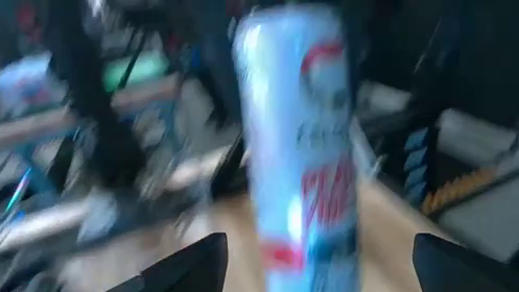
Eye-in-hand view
Which way is the can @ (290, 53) from the fingertips, left or right, and how far in centimeters? Return JSON. Use signs: + is right.

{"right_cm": -1.2}

Still short of the can after the jaws advance 3.6 cm straight ahead? Return JSON.

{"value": true}

Find how much the can is above or below the end effector axis, per the wrist camera. (in centimeters) Return JSON. Use signs: + is up.

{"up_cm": 6.2}

